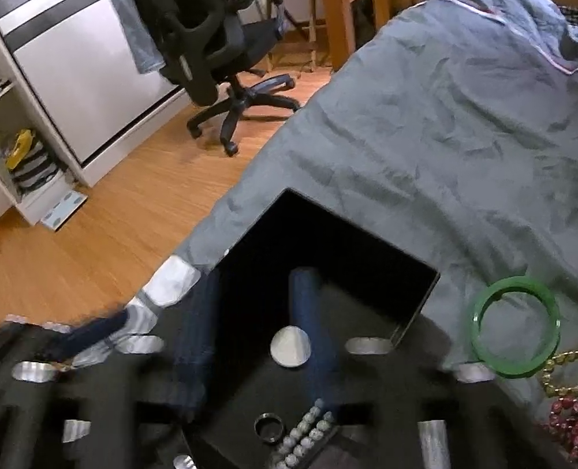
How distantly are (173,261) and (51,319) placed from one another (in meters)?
1.186

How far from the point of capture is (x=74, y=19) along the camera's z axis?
4.480 ft

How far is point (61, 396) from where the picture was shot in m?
0.064

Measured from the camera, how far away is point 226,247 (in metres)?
0.294

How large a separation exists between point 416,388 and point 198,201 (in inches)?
52.47

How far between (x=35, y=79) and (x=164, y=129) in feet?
2.650

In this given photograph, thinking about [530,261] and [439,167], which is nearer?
[530,261]

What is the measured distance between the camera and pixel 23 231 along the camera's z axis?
5.379ft

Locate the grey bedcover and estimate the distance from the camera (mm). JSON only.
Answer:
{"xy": [516, 138], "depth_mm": 294}

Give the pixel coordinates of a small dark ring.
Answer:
(269,427)

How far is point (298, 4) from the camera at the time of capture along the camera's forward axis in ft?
6.724

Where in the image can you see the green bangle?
(516, 328)

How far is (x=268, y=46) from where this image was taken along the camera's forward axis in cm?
134.9

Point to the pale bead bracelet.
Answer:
(302, 441)

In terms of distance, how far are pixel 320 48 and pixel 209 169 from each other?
1.175m

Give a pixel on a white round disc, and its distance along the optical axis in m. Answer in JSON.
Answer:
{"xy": [289, 346], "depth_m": 0.244}

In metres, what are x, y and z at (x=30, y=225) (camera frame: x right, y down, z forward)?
(-1.473, -0.009, 1.663)

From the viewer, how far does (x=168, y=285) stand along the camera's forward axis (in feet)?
0.925

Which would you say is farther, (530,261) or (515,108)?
(515,108)

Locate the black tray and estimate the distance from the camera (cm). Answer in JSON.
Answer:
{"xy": [395, 282], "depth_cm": 22.9}

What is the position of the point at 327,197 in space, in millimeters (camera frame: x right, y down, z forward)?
(33, -32, 308)

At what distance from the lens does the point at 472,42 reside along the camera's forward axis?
365 millimetres

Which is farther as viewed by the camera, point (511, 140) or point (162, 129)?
point (162, 129)
